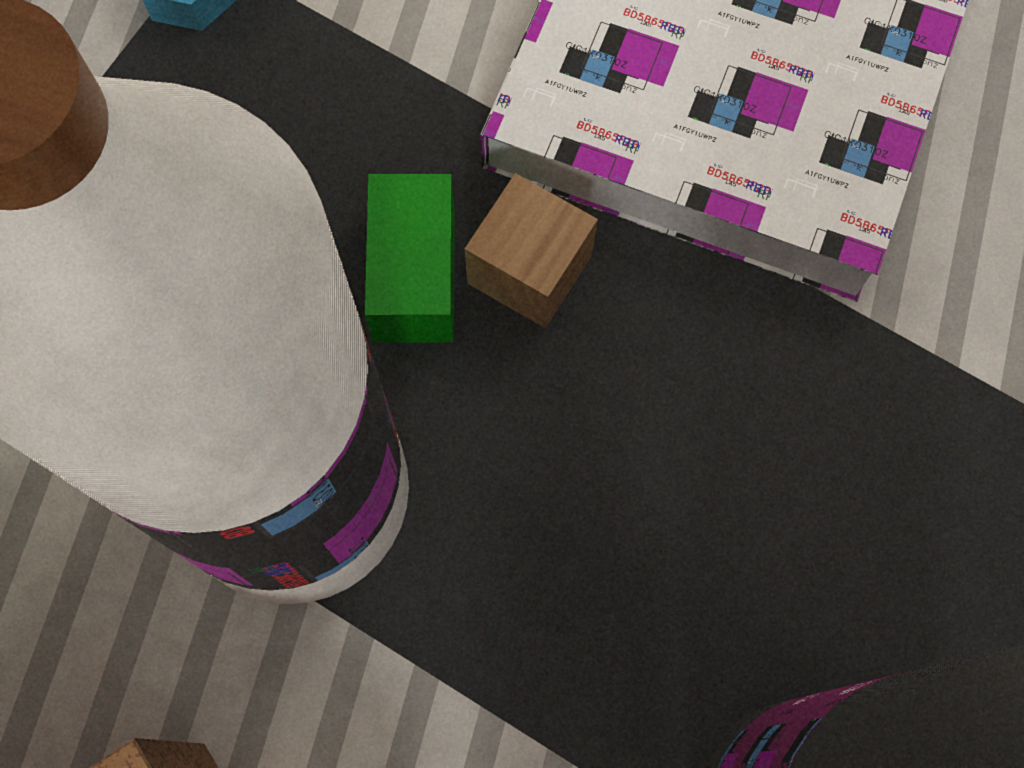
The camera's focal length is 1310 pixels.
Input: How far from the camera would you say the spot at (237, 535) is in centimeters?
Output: 35.1 centimetres
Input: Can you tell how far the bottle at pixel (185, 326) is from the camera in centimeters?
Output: 24.9 centimetres
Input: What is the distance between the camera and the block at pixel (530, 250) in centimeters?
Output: 49.1 centimetres
